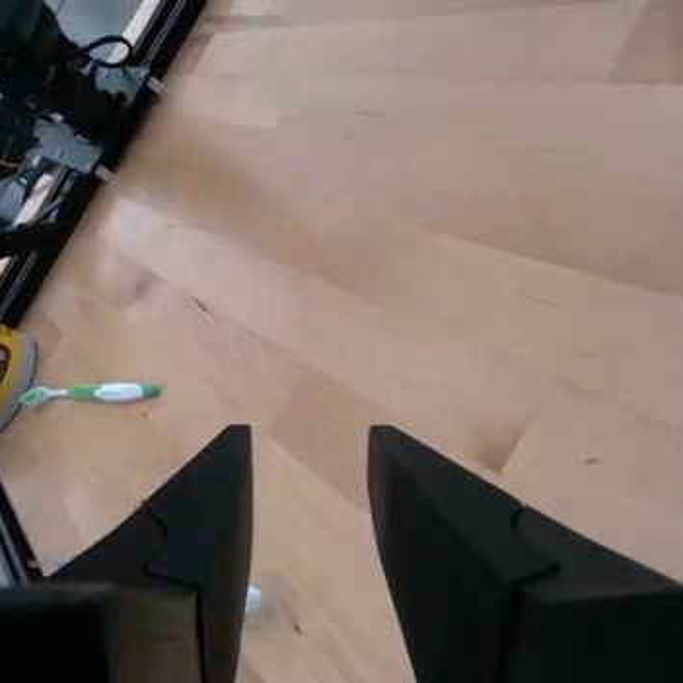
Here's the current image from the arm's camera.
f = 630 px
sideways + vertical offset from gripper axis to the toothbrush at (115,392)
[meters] You'd move 0.119 m to the left and 0.146 m down.
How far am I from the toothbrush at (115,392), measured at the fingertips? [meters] About 0.389 m from the toothbrush at (115,392).
